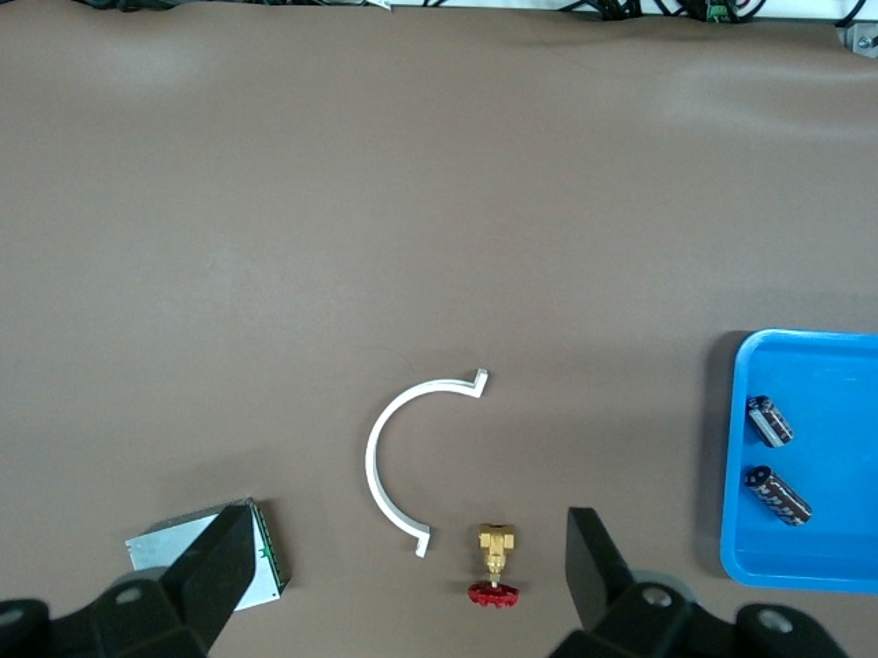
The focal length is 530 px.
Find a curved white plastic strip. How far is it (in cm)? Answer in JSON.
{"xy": [471, 390], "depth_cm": 53.8}
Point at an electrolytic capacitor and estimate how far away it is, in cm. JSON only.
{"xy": [778, 496], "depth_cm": 52.8}
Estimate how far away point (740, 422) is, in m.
0.528
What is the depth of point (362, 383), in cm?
55.4
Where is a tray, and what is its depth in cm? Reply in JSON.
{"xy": [818, 376], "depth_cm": 55.8}
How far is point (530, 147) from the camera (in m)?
0.551
